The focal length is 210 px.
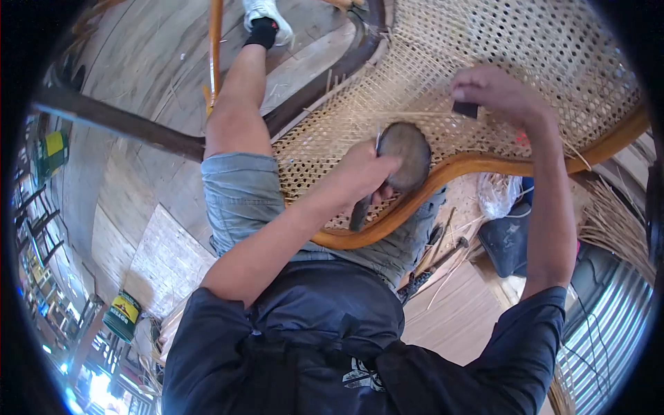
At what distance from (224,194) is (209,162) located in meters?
0.064

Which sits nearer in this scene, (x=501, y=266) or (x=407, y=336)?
(x=501, y=266)

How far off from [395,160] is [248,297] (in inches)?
10.28

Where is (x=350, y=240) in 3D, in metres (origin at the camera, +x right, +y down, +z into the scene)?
(0.019, 0.043, 0.344)

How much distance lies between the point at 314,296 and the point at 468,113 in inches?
12.42

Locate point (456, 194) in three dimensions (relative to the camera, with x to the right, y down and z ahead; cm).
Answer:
(29.2, -5.0, 46.8)

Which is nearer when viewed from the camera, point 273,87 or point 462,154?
point 462,154

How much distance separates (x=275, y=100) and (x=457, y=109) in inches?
21.48

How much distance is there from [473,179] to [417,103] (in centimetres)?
27.1

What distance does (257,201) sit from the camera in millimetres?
331

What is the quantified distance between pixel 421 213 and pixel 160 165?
2.979 feet

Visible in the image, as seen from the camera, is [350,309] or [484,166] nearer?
[350,309]

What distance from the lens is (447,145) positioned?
0.310 m

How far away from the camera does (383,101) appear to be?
33.2 cm

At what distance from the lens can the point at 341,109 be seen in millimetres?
361

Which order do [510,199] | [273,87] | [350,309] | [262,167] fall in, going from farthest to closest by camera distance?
[273,87] > [510,199] > [262,167] > [350,309]

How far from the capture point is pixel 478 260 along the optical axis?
1.976 feet

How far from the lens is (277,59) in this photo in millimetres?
502

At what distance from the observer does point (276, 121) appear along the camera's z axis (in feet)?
1.254

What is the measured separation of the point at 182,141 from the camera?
28.4cm

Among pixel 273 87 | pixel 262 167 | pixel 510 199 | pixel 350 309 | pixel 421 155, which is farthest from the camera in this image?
pixel 273 87

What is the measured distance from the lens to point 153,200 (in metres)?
0.647

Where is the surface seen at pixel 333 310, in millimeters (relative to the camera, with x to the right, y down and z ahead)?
(-6, 125, 257)
